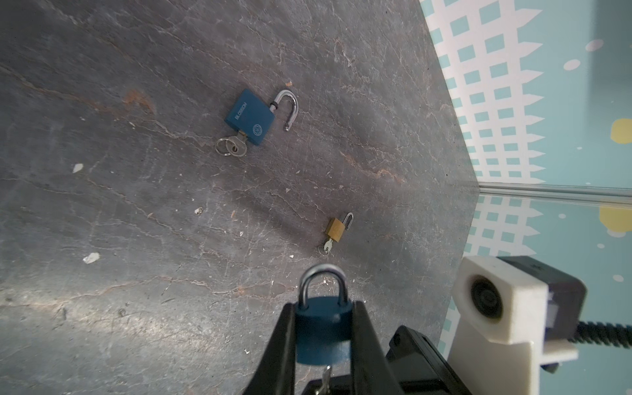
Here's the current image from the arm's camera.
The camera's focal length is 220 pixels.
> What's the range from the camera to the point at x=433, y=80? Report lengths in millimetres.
473 millimetres
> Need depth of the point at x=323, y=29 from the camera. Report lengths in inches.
10.8 inches
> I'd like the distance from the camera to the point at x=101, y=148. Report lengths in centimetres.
15.6 centimetres
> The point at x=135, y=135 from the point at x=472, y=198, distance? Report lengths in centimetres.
83.9 centimetres
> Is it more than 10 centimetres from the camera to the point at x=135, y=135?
Yes
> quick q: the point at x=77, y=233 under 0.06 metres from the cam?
No
